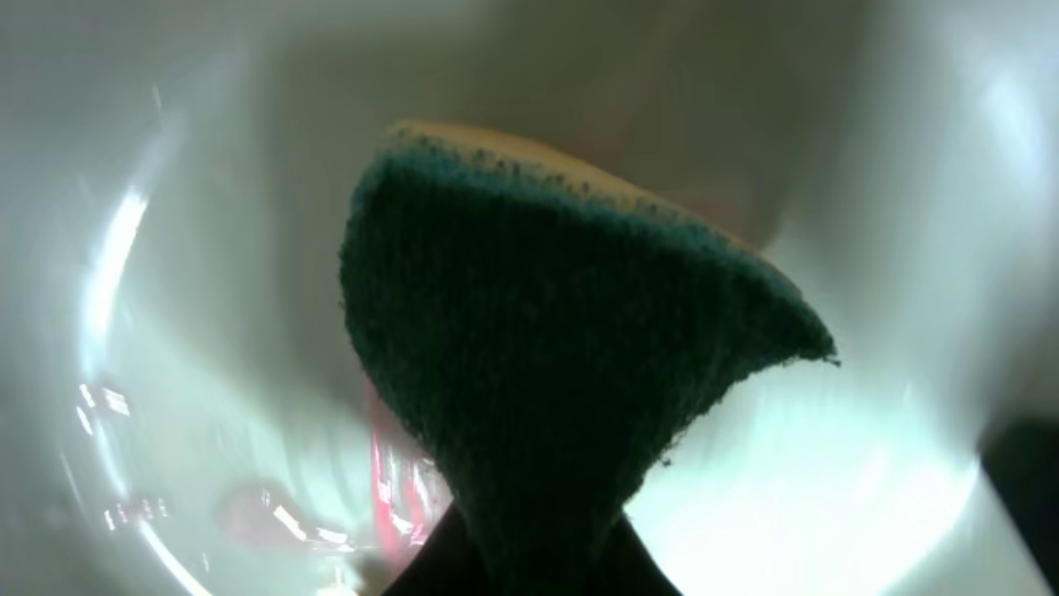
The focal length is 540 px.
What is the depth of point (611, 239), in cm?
6.2
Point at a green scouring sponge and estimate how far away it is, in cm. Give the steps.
Position in the image: (565, 315)
Opposite edges: (383, 147), (662, 452)
Span in pixels = sqrt((662 - 383)^2 + (452 - 147)^2) = 413 px
Real span: about 5.0 cm
Distance from the camera = focal length * real span / span in pixels = 540 * 5.0 / 413 = 6.5 cm
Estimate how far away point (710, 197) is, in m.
0.076
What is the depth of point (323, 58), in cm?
6.4
